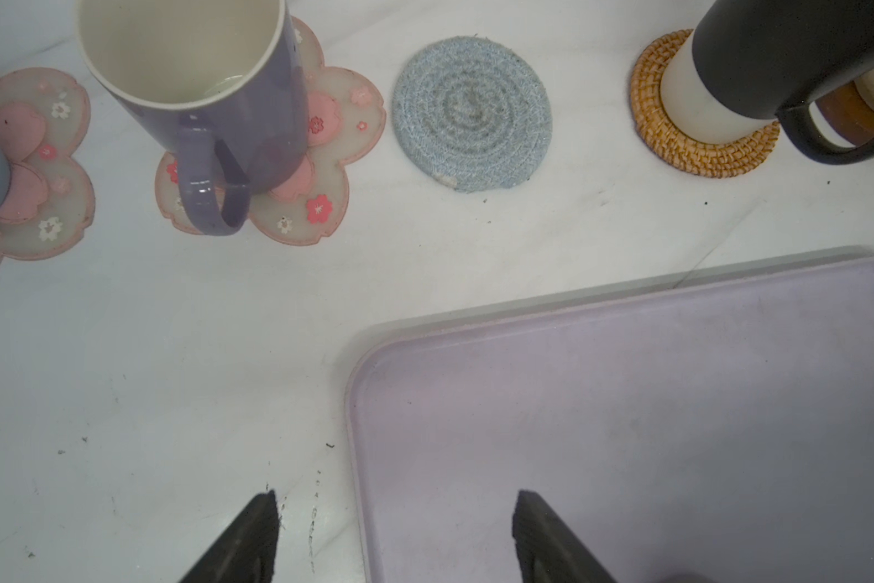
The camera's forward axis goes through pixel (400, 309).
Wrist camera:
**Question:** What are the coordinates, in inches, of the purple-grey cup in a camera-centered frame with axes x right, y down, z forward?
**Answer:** [-4.6, -5.2, 8.1]

